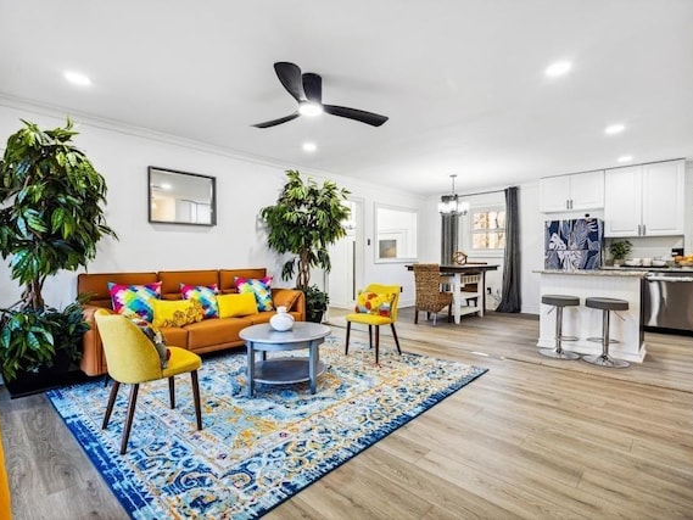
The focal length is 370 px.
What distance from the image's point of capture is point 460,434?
237 cm

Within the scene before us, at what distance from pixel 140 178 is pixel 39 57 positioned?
160cm

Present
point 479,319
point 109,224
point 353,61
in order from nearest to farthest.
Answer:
point 353,61
point 109,224
point 479,319

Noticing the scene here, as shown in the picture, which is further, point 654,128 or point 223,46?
point 654,128

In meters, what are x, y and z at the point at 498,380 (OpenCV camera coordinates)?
(1.39, 1.10, 3.33)

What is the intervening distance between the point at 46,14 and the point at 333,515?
10.7 ft

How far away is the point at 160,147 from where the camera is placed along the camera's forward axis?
4.42 metres

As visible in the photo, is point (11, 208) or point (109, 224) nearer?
point (11, 208)

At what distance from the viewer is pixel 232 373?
11.6 feet

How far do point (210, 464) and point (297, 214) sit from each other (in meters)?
3.56

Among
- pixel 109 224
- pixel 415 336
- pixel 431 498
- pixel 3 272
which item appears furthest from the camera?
pixel 415 336

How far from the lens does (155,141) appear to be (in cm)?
437

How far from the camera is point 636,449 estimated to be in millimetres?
2162

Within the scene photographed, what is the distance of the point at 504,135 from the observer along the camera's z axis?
440cm

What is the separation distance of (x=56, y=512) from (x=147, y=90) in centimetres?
313

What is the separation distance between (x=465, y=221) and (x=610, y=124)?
160 inches

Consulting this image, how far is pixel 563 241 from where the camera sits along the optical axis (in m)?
6.18

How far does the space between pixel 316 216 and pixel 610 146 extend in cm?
404

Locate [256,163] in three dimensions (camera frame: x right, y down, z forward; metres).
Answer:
(-1.33, -1.42, 5.43)

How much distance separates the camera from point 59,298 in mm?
3689

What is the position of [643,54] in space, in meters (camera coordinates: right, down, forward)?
(2.14, -1.48, 2.61)

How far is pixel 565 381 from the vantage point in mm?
3299

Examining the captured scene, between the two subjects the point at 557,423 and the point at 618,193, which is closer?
the point at 557,423
